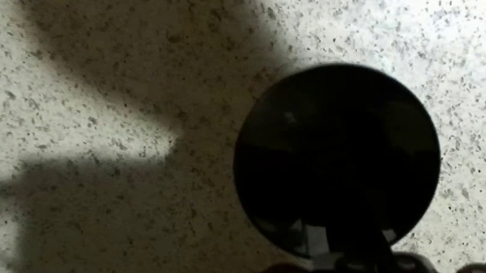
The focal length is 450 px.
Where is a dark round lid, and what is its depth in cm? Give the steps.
Location: (337, 155)
Edges: (320, 66), (345, 213)
Apparent size = sqrt((345 - 320)^2 + (213 - 66)^2) = 149 px
Physical size ≈ 5.5 cm
Distance from the camera = focal length * physical size / apparent size = 450 * 5.5 / 149 = 16.6 cm
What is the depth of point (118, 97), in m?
0.378
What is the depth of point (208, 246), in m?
0.414
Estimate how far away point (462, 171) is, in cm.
38.0
